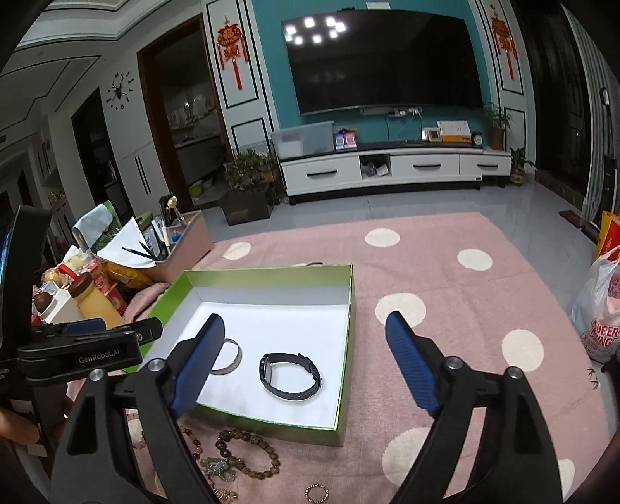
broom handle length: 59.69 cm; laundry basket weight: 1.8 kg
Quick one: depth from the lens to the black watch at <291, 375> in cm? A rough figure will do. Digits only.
25
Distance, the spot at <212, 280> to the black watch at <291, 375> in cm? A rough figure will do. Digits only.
20
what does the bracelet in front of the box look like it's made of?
brown round beads
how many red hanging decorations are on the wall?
two
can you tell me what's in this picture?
a gripper reaches over a pink polka-dot tablecloth with an open green and white box holding a black watch and a ring-shaped band, with beaded jewelry nearby and a living room with a big tv behind.
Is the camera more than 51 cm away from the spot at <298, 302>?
No
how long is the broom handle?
59.69 cm
